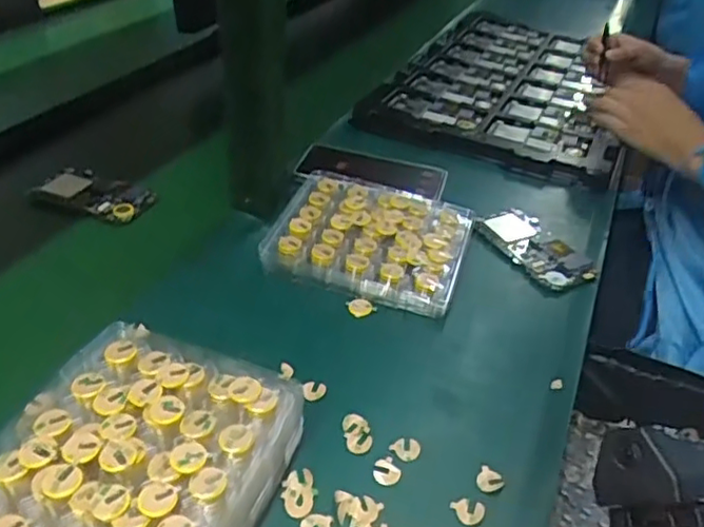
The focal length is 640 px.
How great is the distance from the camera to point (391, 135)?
0.815 meters

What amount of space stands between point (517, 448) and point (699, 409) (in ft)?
1.192

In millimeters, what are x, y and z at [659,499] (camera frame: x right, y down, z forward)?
(116, 89, 243)

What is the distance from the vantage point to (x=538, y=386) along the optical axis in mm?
498

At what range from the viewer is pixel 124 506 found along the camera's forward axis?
33.3 cm

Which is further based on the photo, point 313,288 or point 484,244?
point 484,244

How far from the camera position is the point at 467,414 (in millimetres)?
470

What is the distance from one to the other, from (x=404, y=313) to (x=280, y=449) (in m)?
0.194

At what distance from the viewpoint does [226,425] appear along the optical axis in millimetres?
382

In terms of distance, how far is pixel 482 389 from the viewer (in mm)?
490

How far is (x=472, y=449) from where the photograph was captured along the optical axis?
44.4cm

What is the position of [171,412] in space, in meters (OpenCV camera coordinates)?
(-0.107, 0.088, 0.380)

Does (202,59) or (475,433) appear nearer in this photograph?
(475,433)

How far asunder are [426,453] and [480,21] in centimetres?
87.7

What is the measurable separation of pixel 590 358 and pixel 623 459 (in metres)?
0.502

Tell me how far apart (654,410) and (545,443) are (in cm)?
33.8

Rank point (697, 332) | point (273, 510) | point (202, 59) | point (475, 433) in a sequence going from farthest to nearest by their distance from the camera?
point (697, 332)
point (202, 59)
point (475, 433)
point (273, 510)

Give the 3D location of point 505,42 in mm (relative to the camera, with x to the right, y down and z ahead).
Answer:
(259, -374, 1088)

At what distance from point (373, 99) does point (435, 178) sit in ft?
0.566

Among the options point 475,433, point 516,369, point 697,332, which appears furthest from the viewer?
point 697,332

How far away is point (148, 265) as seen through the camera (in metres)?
0.612

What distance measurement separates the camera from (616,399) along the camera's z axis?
0.737 meters

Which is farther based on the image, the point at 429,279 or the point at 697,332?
the point at 697,332
